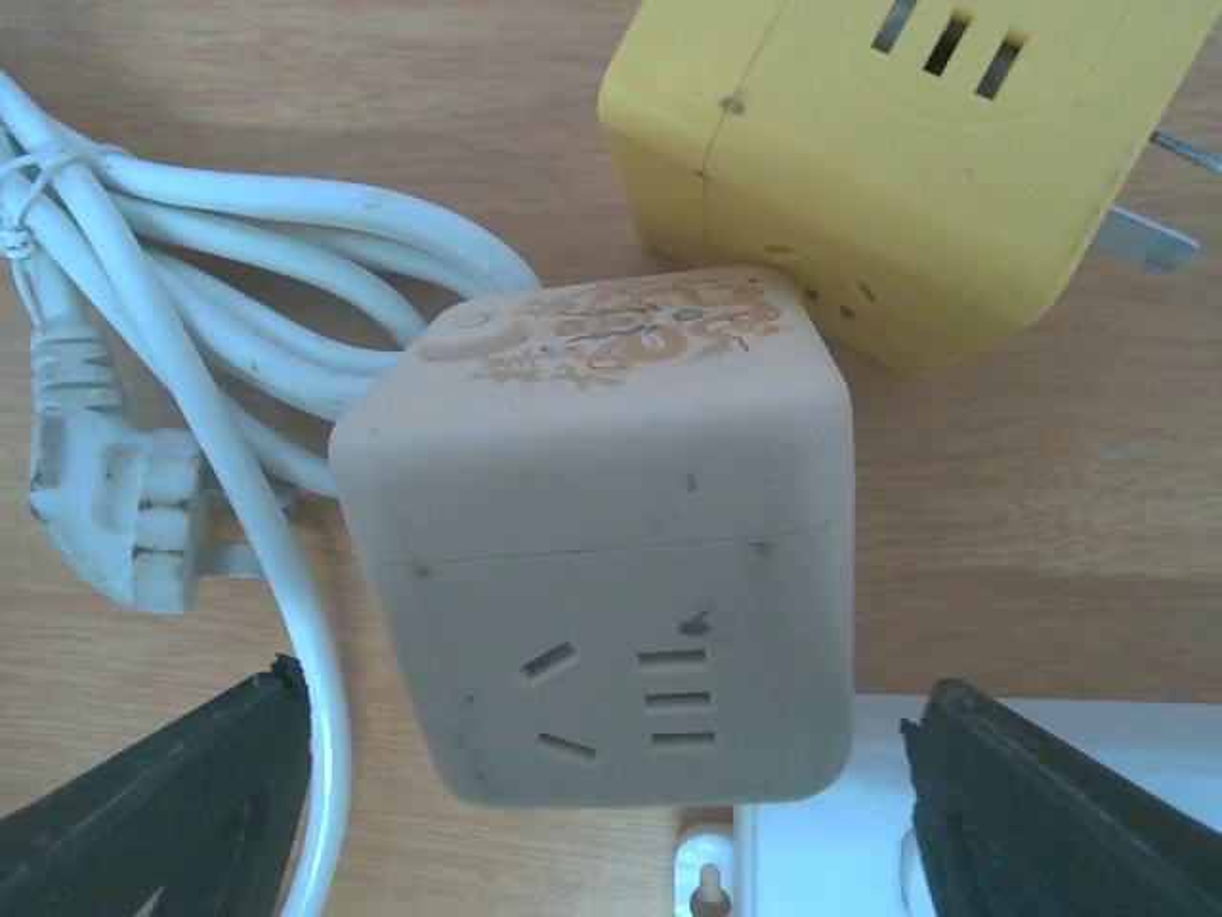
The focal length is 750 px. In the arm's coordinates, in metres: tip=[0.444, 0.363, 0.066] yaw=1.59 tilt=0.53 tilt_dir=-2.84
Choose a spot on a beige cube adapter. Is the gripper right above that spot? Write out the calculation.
Beige cube adapter: pixel (604, 554)
Spot straight below the gripper: (610, 719)
Error right in the picture ≈ 0.002 m
Error up in the picture ≈ 0.022 m
Picture right, in the arm's axes = (cos(yaw), sin(yaw)) = (cos(1.59), sin(1.59)) = (-0.019, 1.000)
Picture up, in the arm's axes = (-sin(yaw), cos(yaw)) = (-1.000, -0.019)
Move = error right × picture right + error up × picture up = 0.002 × (-0.019, 1.000) + 0.022 × (-1.000, -0.019) = (-0.022, 0.002) m
New position = tip + move = (0.444, 0.363) + (-0.022, 0.002) = (0.422, 0.365) m
Distance to move = √((-0.022)² + 0.002²) = 0.022 m
Lined up (within 0.02 m)? 0.022 ≥ 0.02, so no
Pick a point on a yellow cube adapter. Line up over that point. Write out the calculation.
Yellow cube adapter: pixel (917, 153)
Spot straight below the gripper: (610, 719)
Error right in the picture ≈ 0.036 m
Error up in the picture ≈ 0.066 m
Picture right, in the arm's axes = (cos(yaw), sin(yaw)) = (cos(1.59), sin(1.59)) = (-0.019, 1.000)
Picture up, in the arm's axes = (-sin(yaw), cos(yaw)) = (-1.000, -0.019)
Move = error right × picture right + error up × picture up = 0.036 × (-0.019, 1.000) + 0.066 × (-1.000, -0.019) = (-0.067, 0.035) m
New position = tip + move = (0.444, 0.363) + (-0.067, 0.035) = (0.377, 0.398) m
Distance to move = √((-0.067)² + 0.035²) = 0.076 m
Already lined up (within 0.02 m)? 0.076 ≥ 0.02, so no
